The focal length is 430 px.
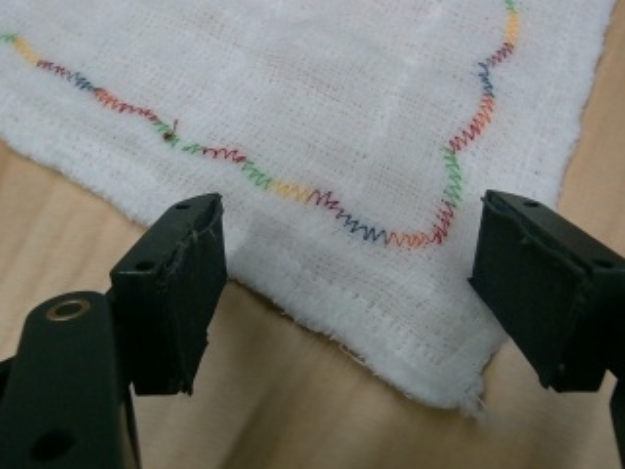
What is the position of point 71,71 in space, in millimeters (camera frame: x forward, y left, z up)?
(137, 77, 52)

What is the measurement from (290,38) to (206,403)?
10.6cm

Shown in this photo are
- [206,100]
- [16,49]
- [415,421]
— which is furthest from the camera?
[16,49]

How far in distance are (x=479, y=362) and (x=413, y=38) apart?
9.7 centimetres

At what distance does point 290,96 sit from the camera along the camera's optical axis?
0.360 ft

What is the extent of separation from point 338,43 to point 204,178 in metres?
0.058

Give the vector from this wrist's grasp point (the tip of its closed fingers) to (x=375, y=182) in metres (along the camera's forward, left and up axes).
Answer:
(-0.010, -0.003, 0.014)

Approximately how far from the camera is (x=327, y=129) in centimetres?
10.6

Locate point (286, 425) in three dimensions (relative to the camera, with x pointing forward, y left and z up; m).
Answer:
(0.095, 0.006, -0.043)

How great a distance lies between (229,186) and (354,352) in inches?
1.95

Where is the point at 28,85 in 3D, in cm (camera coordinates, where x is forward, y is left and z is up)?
(13.5, 9.0, 4.7)

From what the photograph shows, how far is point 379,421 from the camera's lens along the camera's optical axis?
94 mm

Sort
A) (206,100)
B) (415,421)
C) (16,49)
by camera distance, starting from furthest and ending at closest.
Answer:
(16,49), (206,100), (415,421)

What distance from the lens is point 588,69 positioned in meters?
0.129

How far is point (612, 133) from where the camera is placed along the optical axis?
120 mm

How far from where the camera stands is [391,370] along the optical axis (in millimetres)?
97

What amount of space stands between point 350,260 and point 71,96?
0.339ft

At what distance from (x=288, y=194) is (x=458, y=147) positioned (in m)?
0.045

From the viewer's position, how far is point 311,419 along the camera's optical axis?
0.311ft

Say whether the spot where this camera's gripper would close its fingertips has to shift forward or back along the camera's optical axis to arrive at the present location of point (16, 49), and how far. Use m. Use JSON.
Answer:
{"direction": "forward", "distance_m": 0.030}

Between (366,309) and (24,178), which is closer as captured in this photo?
(366,309)

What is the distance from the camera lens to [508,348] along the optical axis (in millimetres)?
99

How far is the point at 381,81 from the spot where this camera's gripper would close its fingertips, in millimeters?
43

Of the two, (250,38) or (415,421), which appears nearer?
(415,421)

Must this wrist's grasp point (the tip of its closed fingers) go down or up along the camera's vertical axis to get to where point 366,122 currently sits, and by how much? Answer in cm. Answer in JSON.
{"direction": "up", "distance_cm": 3.0}

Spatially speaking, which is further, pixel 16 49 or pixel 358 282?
pixel 16 49

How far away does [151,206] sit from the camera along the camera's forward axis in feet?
0.375
